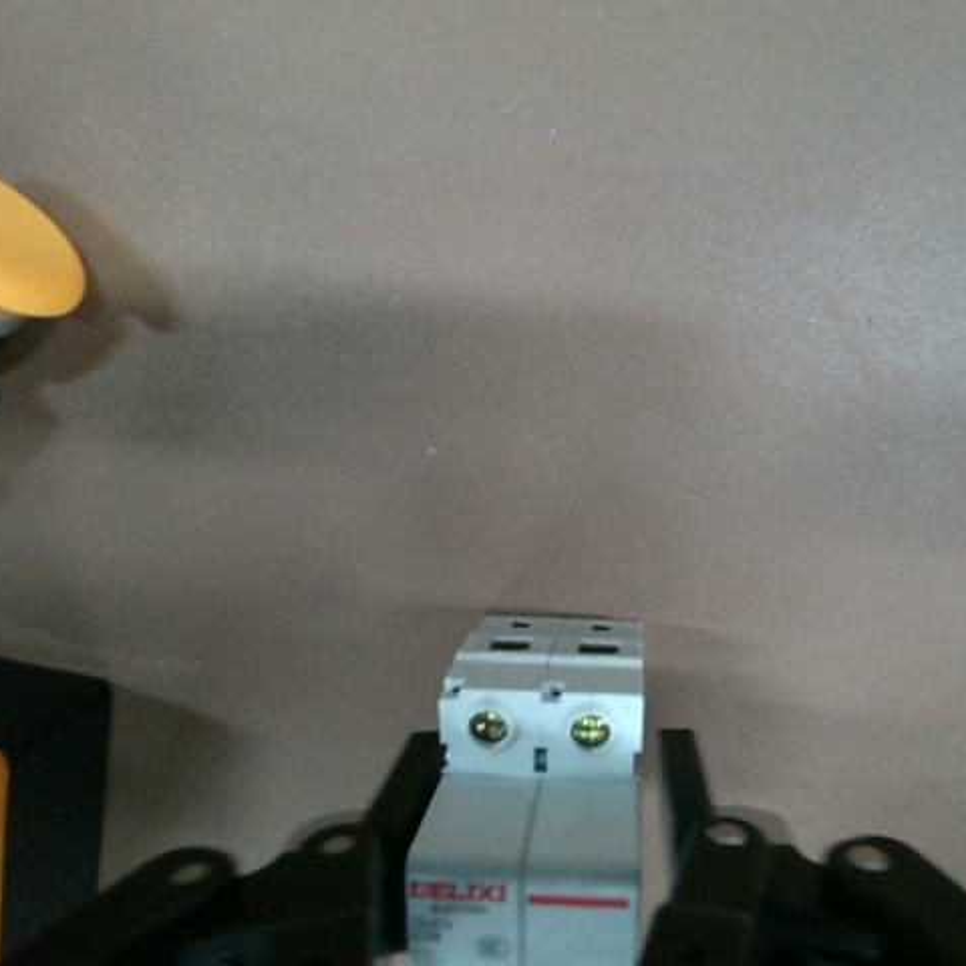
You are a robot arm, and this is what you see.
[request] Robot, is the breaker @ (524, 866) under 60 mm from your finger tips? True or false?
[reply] True.
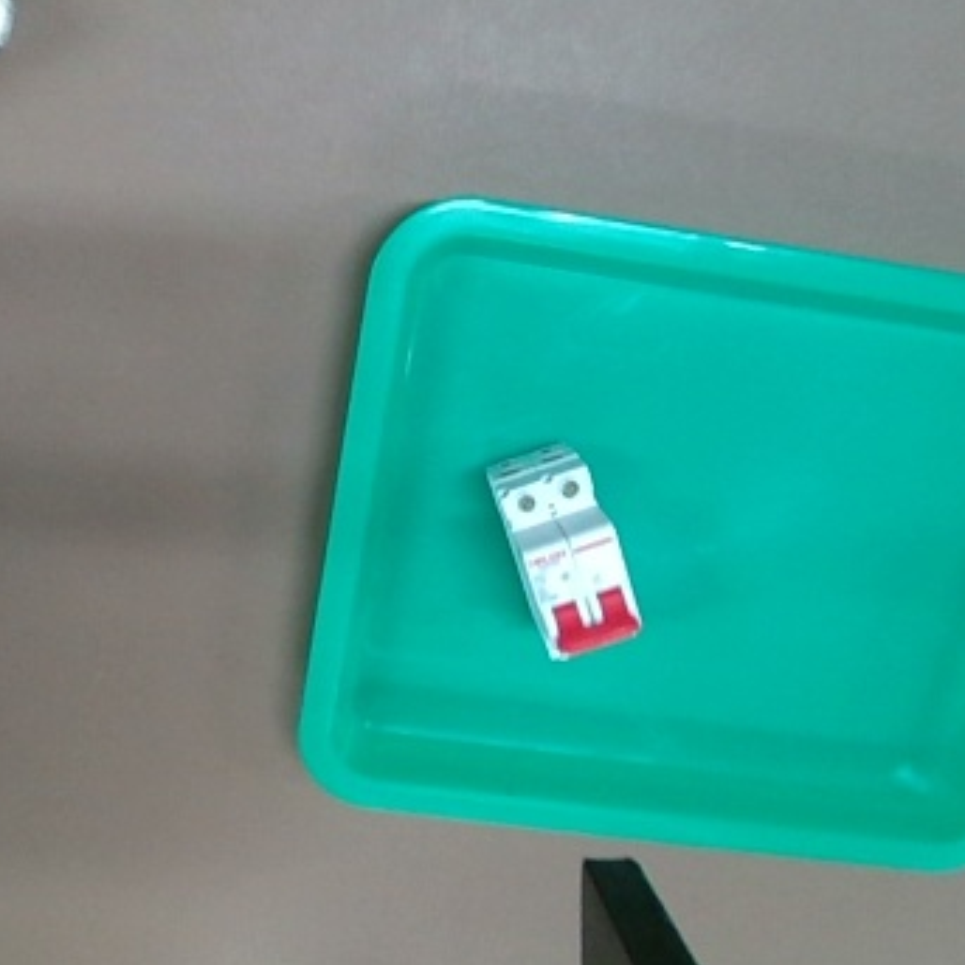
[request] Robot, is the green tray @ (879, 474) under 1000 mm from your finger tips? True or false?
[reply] True.
